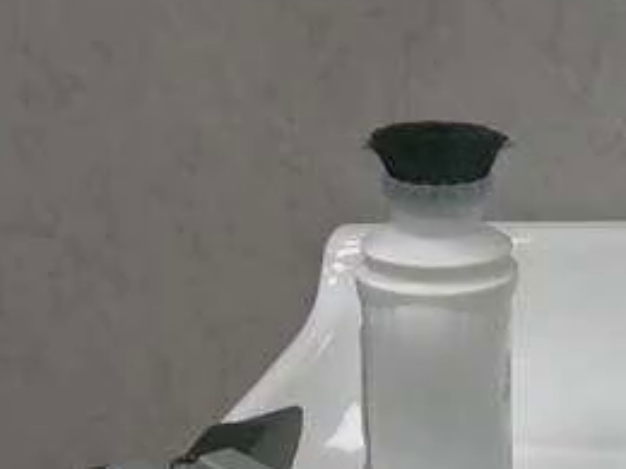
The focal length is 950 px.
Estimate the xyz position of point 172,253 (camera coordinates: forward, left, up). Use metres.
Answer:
(0.496, 0.069, -0.009)

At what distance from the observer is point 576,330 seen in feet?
1.28

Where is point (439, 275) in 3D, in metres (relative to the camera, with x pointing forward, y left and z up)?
(0.216, -0.029, -0.009)

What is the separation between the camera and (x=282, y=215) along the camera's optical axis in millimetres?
470

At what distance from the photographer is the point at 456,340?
21.9cm

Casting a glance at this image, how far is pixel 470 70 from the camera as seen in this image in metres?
0.42

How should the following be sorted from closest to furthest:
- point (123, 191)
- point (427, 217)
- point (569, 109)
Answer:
point (427, 217) < point (569, 109) < point (123, 191)

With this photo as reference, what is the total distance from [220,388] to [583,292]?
207 millimetres

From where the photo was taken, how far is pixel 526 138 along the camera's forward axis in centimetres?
42.0

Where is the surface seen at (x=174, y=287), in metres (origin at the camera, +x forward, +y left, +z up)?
(0.502, 0.069, -0.027)

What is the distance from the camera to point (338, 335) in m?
0.40

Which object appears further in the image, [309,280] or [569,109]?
[309,280]

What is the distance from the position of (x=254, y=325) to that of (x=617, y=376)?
19.4 cm

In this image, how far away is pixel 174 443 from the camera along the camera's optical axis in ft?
1.74

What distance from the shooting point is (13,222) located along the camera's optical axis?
0.52m

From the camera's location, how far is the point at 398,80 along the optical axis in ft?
1.42

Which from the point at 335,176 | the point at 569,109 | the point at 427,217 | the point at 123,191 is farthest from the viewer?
the point at 123,191

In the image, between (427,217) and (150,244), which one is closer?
(427,217)

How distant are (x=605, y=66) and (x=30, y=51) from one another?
27.9 cm

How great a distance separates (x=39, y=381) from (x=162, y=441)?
7.5 centimetres

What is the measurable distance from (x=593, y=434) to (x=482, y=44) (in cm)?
17.5

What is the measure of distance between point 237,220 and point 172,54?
85 millimetres
